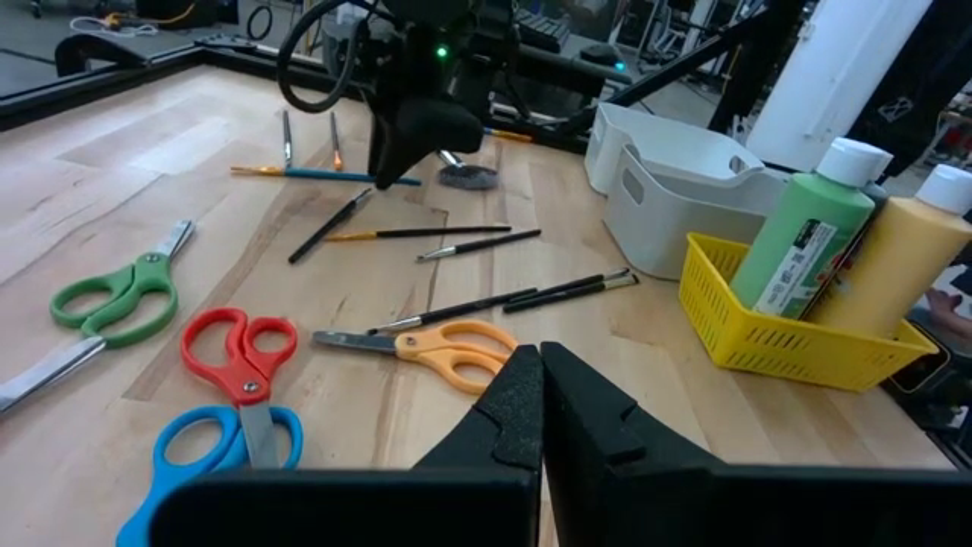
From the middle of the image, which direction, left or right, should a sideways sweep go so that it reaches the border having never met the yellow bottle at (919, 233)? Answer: left
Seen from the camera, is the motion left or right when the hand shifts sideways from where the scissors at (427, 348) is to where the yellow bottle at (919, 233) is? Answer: right
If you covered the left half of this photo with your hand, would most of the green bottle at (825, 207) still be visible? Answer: yes
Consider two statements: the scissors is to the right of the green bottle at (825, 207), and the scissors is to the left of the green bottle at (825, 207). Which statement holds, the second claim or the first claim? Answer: the second claim
